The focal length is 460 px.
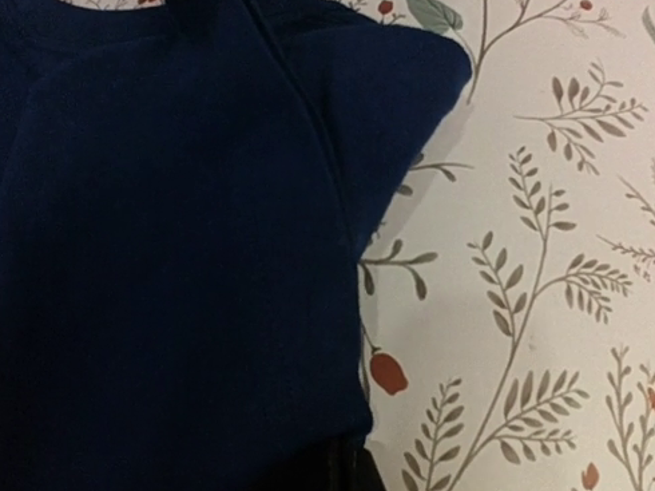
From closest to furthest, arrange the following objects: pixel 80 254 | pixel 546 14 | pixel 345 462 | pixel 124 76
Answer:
pixel 345 462, pixel 80 254, pixel 124 76, pixel 546 14

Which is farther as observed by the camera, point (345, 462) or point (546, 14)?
point (546, 14)

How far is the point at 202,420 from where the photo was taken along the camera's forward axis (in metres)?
0.095

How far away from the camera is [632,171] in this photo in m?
0.122

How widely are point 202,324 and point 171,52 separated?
89 millimetres

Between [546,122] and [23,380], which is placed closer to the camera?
[23,380]

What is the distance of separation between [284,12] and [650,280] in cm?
14.4

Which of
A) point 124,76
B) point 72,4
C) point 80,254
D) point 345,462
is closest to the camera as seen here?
point 345,462

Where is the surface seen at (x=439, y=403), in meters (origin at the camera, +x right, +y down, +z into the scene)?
(0.027, 0.038, 0.103)

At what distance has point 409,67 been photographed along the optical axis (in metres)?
0.103

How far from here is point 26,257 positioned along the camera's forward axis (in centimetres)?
10.6

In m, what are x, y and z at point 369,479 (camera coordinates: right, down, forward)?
(0.008, 0.044, 0.078)

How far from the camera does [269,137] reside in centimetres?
11.0

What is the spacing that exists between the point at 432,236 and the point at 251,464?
0.073 meters

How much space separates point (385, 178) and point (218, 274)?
4.5cm

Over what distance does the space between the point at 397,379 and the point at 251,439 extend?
0.037m

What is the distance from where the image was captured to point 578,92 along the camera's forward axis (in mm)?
134

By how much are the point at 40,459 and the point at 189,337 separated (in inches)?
2.00

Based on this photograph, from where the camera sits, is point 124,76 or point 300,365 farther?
point 124,76

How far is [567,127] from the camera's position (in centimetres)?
12.9

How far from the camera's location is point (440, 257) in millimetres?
117

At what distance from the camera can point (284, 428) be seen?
3.75 inches

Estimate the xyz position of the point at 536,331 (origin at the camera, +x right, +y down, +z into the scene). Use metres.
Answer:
(0.054, 0.022, 0.107)
